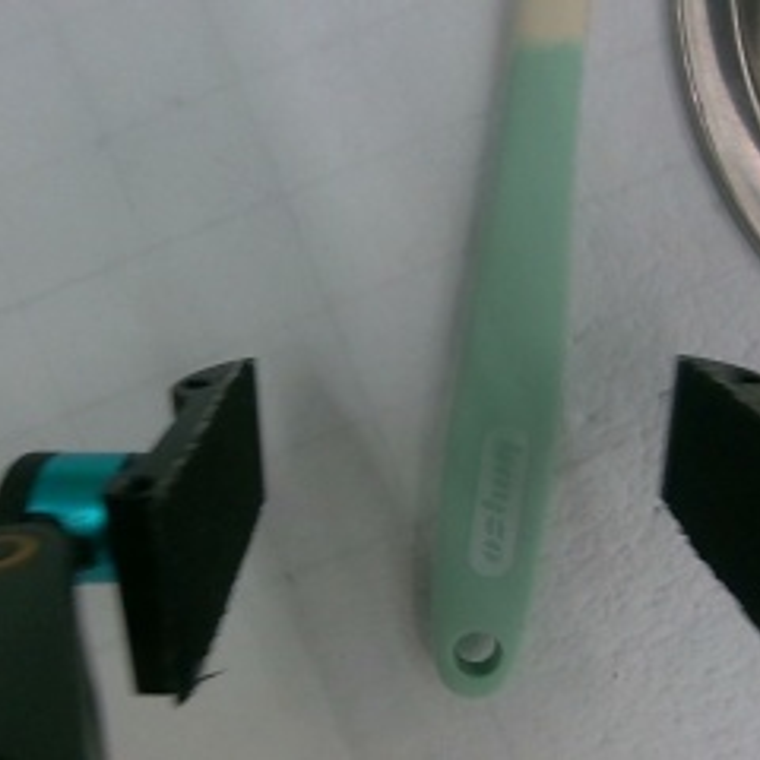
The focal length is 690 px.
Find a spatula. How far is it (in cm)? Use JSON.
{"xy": [505, 365], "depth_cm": 11.5}
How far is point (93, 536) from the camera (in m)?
0.071
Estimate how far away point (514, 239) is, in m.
0.113
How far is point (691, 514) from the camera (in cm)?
8.6
